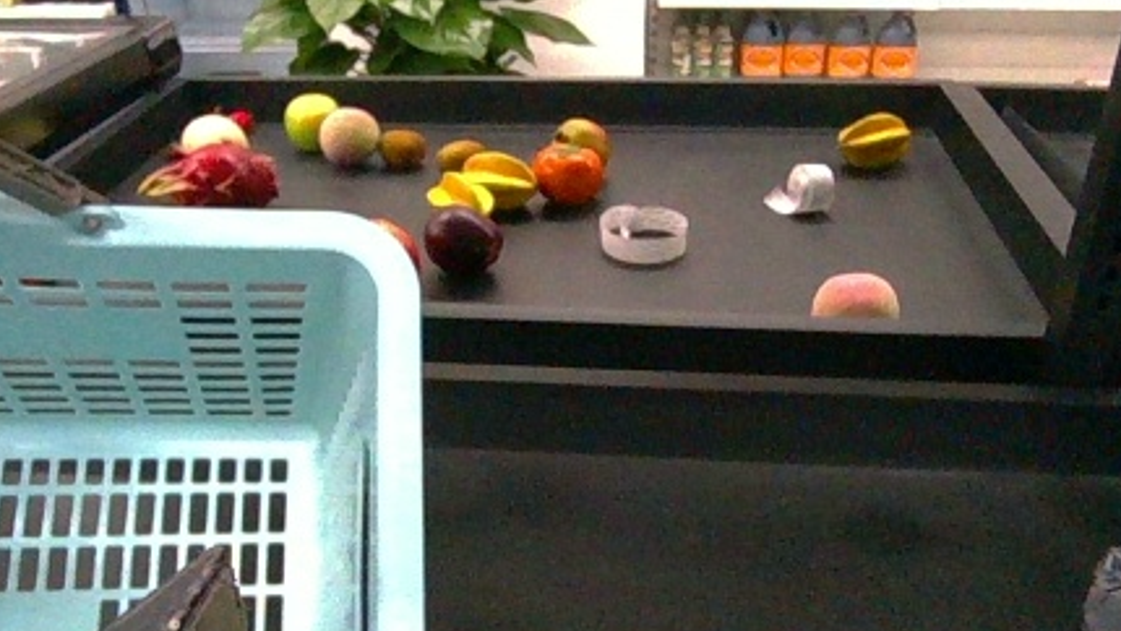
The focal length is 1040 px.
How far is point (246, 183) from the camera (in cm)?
119.7
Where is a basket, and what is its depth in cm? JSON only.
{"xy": [63, 460], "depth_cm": 53.2}
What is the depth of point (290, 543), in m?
0.538
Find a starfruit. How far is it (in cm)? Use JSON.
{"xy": [874, 136], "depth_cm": 130.8}
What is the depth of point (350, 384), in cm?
49.1
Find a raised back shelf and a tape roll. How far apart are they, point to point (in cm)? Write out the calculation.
Raised back shelf: pixel (713, 262), depth ≈ 111.5 cm
Tape roll: pixel (640, 238), depth ≈ 113.9 cm
Offset across the image ≈ 8.1 cm
Depth offset = 113.9 - 111.5 = 2.4 cm
Distance = √(offset across the image² + depth offset²) = √(8.1² + 2.4²) = 8.4 cm
